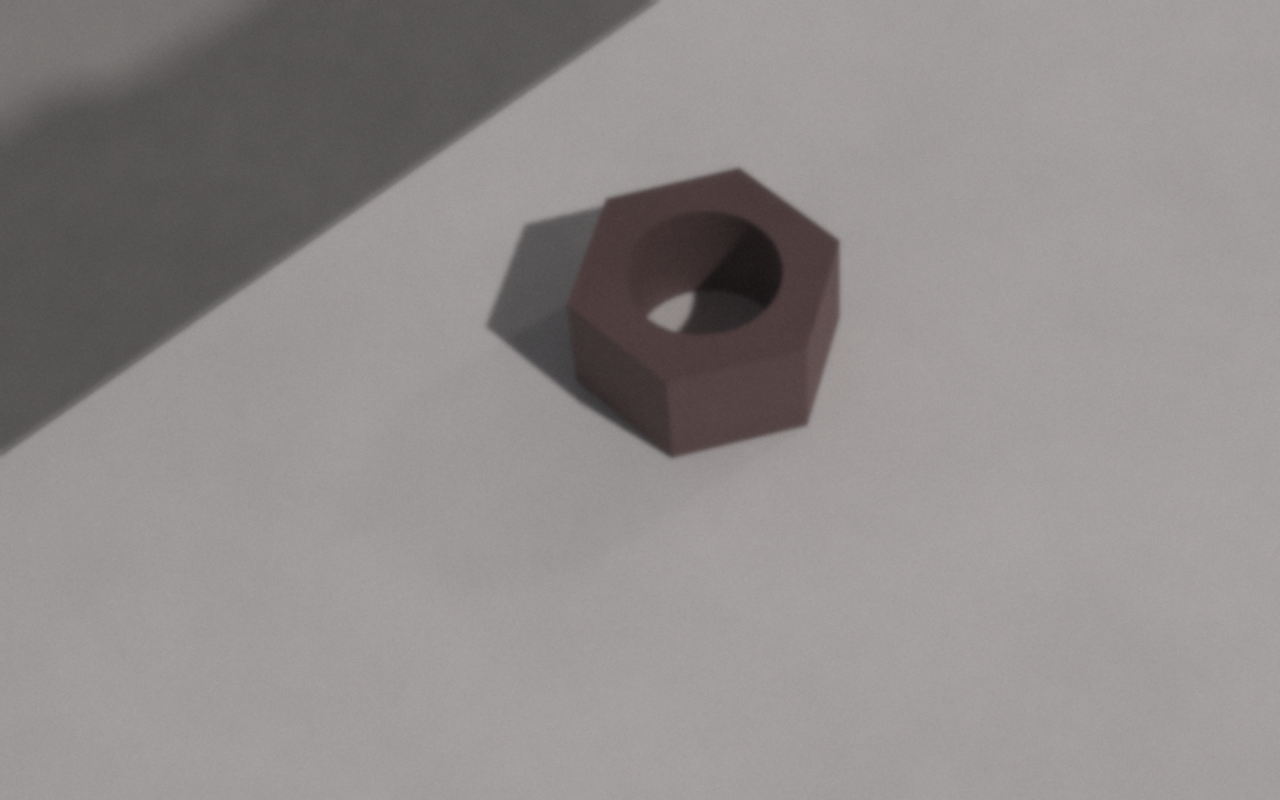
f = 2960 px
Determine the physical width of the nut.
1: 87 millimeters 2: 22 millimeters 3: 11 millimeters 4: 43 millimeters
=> 4
